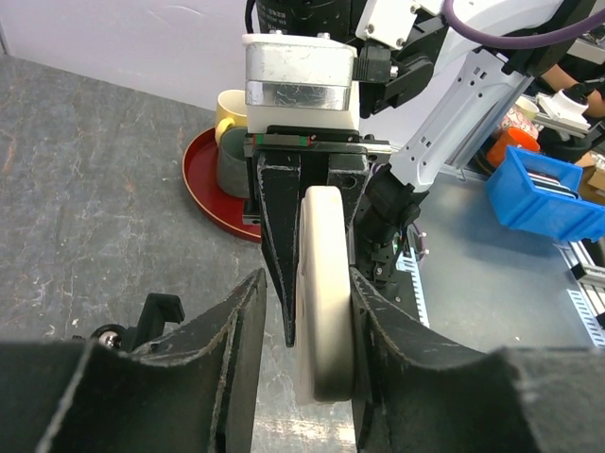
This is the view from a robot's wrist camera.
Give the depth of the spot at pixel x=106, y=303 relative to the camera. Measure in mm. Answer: 456 mm from the camera.
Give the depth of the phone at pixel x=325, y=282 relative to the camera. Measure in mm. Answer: 115 mm from the camera.
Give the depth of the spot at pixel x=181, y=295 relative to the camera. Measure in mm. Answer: 492 mm from the camera.
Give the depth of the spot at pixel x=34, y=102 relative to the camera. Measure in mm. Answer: 640 mm from the camera.
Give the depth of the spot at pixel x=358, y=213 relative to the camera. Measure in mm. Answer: 656 mm from the camera.
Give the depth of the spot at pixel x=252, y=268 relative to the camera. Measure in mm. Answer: 553 mm from the camera.
